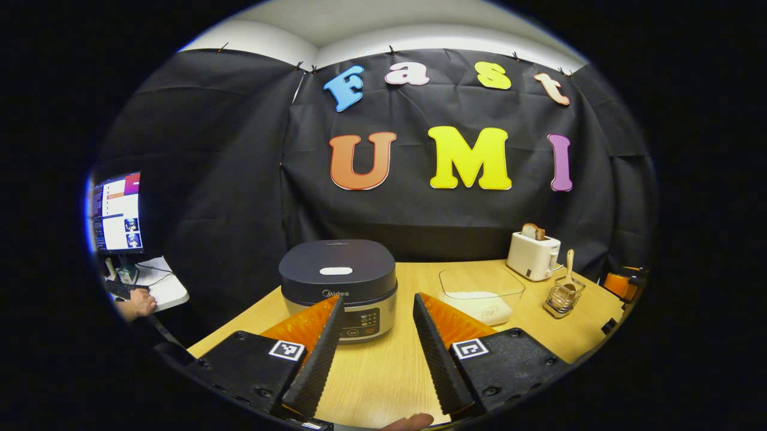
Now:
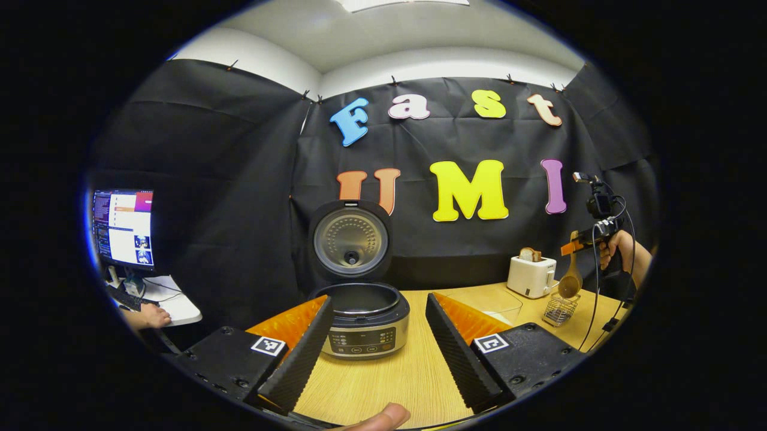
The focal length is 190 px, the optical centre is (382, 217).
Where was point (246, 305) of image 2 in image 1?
[237, 280]
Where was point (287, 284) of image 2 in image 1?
[277, 255]
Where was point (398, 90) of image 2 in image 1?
[396, 58]
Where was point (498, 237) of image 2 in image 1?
[500, 209]
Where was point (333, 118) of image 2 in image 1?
[327, 86]
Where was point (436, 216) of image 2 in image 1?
[434, 183]
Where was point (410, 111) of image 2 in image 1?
[408, 77]
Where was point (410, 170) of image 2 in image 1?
[407, 134]
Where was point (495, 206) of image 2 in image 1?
[498, 176]
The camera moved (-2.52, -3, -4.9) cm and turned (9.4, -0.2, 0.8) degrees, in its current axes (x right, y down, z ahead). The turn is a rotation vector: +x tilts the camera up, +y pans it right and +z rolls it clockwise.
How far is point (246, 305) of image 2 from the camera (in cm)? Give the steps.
Match in image 1: (237, 280)
Lens distortion: too large to triangulate
Estimated depth ~ 63.6 cm
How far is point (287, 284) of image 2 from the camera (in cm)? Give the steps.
Match in image 1: (277, 255)
Lens distortion: too large to triangulate
Estimated depth ~ 83.7 cm
